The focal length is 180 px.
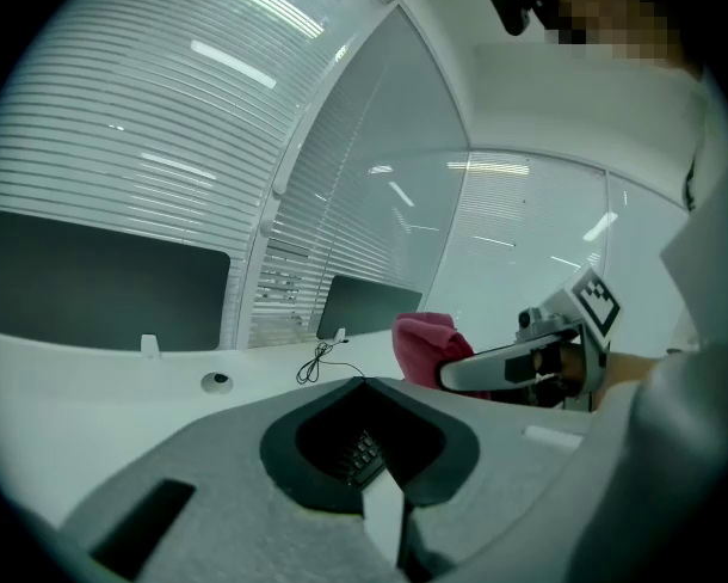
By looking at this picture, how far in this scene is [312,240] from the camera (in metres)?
0.521

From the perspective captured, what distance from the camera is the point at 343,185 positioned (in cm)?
53.0

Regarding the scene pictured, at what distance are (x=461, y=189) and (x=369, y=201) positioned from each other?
1119mm

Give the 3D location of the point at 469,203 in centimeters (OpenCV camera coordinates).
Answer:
(82.9, -69.1, 121.7)

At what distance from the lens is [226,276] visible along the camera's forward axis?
332 millimetres

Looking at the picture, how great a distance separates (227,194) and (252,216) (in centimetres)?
8.0

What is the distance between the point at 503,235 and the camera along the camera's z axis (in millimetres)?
1071

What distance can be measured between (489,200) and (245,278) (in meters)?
1.594

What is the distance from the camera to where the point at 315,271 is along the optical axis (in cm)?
56.4

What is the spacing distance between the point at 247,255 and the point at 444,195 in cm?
121.6

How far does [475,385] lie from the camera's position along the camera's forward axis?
0.118 meters

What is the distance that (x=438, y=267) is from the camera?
1.336m

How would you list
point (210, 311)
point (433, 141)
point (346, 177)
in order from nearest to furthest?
point (210, 311) → point (346, 177) → point (433, 141)

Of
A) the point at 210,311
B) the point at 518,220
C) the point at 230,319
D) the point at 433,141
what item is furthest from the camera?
the point at 518,220

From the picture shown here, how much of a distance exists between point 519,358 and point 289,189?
1.785 ft

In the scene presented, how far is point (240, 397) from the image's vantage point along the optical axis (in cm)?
28.8

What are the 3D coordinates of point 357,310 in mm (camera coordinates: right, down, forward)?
(-26, 74, 716)

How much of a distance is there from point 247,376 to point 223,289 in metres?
0.204

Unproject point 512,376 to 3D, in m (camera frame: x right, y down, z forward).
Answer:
(0.112, 0.064, 0.105)

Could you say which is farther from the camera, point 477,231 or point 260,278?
point 477,231

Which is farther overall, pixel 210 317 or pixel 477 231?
pixel 477 231

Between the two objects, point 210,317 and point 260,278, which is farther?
point 260,278

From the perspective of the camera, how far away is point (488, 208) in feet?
3.711
